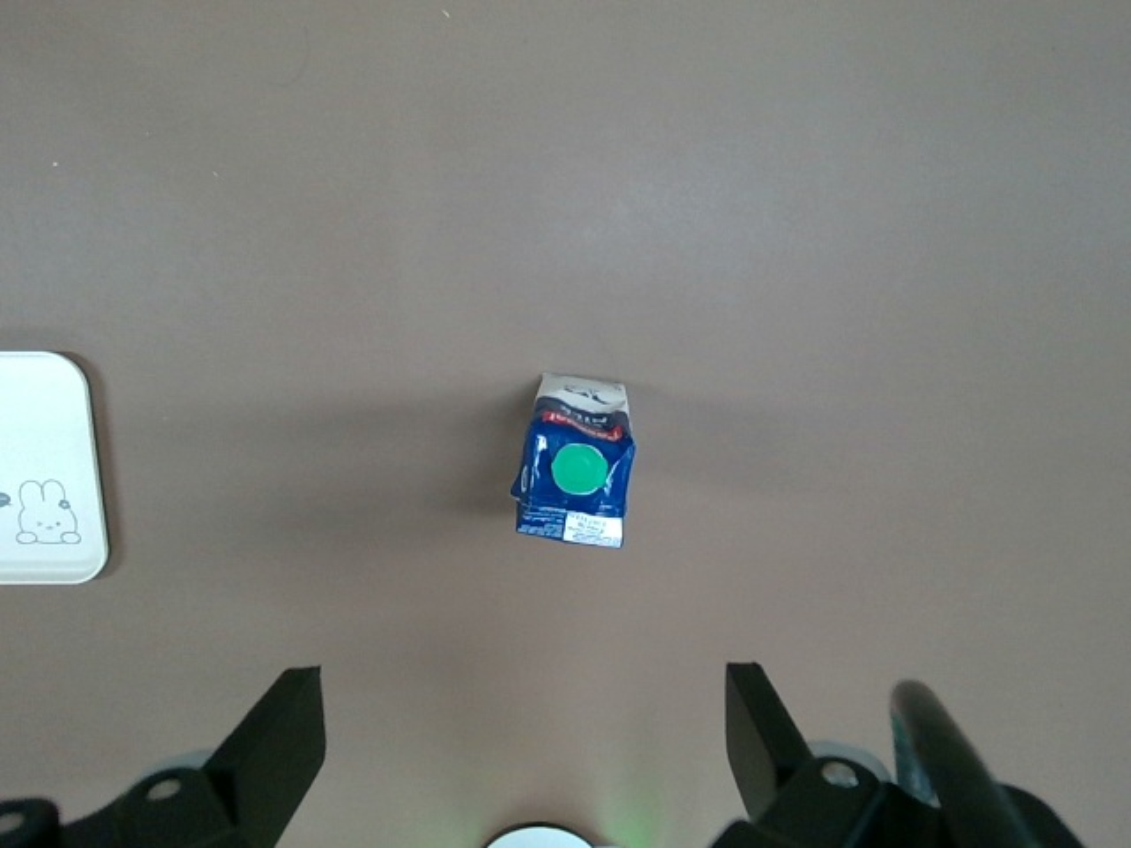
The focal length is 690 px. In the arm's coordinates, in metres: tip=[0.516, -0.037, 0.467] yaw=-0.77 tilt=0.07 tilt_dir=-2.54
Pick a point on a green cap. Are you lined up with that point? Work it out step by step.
Green cap: at (578, 469)
Where the gripper would land: (553, 442)
Error right in the image: about 0.016 m
Error up in the image: about -0.015 m
Image right, in the arm's axes = (cos(yaw), sin(yaw)) = (cos(-0.77), sin(-0.77)) = (0.718, -0.696)
Image up, in the arm's axes = (-sin(yaw), cos(yaw)) = (0.696, 0.718)
Move = error right * image right + error up * image up = 0.016 * (0.718, -0.696) + (-0.015) * (0.696, 0.718) = (0.001, -0.022) m
Goal = tip + move = (0.516, -0.037) + (0.001, -0.022) = (0.517, -0.059) m
Distance to move = sqrt(0.001^2 + (-0.022)^2) = 0.022 m
Lined up (within 0.02 m)? 0.022 >= 0.02, so no
